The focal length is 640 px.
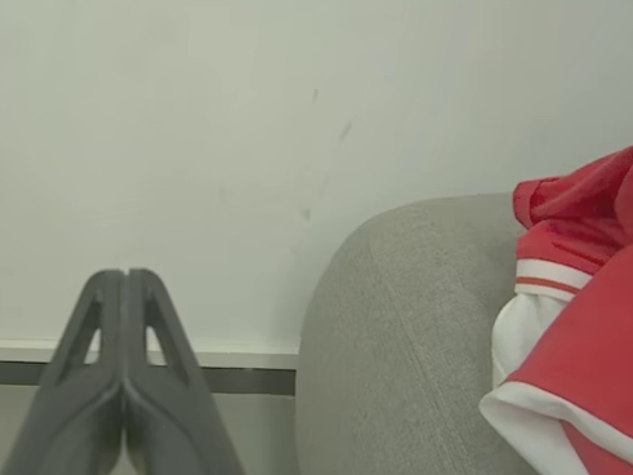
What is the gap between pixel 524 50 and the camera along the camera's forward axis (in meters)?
0.628

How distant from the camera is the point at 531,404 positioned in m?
0.277

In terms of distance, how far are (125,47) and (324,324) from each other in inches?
12.47

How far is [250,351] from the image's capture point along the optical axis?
738 mm

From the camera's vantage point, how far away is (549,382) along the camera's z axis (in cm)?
27.6

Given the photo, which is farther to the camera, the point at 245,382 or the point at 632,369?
the point at 245,382

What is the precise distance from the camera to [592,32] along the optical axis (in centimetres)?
62.7

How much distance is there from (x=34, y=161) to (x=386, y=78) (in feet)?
1.169

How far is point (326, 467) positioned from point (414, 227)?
18.4cm

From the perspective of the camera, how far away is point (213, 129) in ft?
2.067

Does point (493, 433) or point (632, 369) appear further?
point (493, 433)

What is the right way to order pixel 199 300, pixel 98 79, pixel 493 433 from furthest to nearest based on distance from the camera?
pixel 199 300, pixel 98 79, pixel 493 433

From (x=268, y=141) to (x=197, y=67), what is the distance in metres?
0.100

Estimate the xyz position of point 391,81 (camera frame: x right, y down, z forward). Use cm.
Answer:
(6.4, -14.3, 62.9)

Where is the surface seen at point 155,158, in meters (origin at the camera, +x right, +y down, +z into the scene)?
(-0.162, -0.083, 0.635)

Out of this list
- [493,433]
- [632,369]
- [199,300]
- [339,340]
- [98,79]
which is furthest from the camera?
[199,300]

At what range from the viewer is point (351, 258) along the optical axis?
0.525 meters

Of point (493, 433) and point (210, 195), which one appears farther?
point (210, 195)

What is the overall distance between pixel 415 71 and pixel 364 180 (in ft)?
0.362

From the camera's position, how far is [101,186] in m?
0.642

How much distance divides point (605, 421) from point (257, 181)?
0.447 meters

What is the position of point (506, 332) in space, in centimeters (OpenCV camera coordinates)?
(8.8, 4.6, 33.5)

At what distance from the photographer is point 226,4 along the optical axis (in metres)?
0.581
